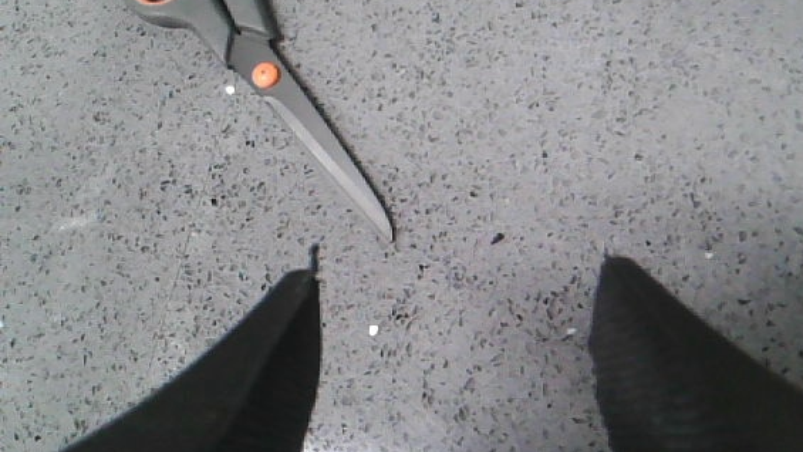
the scissors at pixel [219, 2] left/right of gripper ... left
camera range to the scissors at pixel [219, 2] (cm) ... 27.9
the scissors at pixel [219, 2] up/down offset (gripper frame) (cm; count up as positive) ... 1.9
